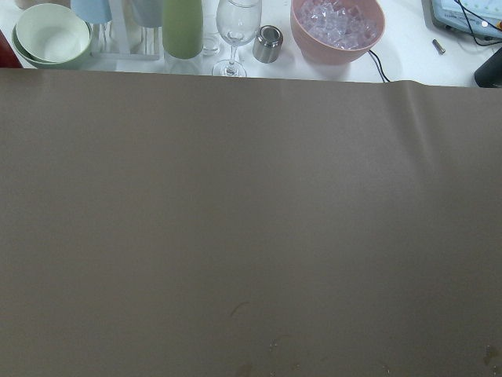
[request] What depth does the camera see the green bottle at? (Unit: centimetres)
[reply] 56.7
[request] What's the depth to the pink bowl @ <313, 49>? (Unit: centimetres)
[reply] 73.1
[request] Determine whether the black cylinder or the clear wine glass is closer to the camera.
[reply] clear wine glass
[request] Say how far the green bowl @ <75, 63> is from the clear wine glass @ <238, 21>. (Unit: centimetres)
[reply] 30.7
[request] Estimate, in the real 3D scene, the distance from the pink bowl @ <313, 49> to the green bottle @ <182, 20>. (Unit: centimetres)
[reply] 28.4
